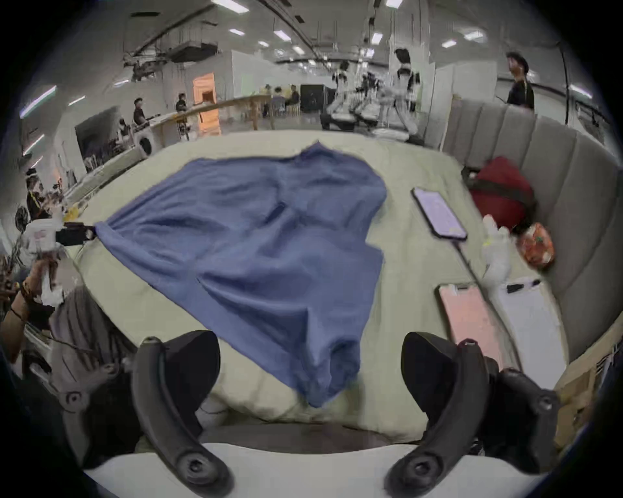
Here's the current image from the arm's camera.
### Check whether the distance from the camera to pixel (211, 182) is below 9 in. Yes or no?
No.

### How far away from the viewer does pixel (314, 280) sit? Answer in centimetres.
The depth is 19.4 cm.

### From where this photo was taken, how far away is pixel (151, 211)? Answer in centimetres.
It's roughly 30.1 cm from the lens.

